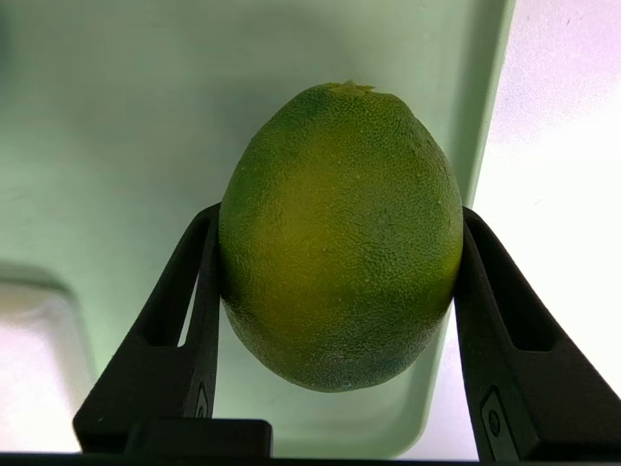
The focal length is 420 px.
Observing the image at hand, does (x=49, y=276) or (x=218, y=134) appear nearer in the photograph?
(x=218, y=134)

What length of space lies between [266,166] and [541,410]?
0.236ft

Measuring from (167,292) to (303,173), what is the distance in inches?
1.63

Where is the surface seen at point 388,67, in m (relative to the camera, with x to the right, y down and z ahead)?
(0.026, -0.055, 0.141)

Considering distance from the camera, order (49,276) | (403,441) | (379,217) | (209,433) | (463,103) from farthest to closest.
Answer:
(403,441), (49,276), (463,103), (379,217), (209,433)

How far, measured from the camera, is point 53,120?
0.14 meters

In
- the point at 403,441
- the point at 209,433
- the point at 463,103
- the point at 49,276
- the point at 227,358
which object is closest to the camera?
the point at 209,433

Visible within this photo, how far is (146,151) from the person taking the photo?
15.1 centimetres

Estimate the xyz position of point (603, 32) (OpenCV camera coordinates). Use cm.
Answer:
(9.6, -6.6, 14.1)

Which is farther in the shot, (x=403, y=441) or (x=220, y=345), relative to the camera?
(x=403, y=441)

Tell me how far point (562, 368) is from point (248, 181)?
0.246ft

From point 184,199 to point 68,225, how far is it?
4.9 centimetres

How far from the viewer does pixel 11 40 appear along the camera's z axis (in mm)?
132

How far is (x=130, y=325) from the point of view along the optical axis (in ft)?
0.62

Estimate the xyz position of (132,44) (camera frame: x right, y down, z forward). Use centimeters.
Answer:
(-5.8, -6.2, 13.5)

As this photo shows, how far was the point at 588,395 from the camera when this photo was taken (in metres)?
0.07

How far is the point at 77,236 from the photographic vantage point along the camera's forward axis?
16.6cm

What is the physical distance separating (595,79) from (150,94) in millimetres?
154

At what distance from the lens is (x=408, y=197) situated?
9.3cm

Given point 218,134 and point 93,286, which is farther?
point 93,286

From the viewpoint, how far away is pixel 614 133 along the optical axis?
6.18 inches

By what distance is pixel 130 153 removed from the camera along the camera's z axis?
0.497 feet

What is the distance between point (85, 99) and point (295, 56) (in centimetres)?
7.4
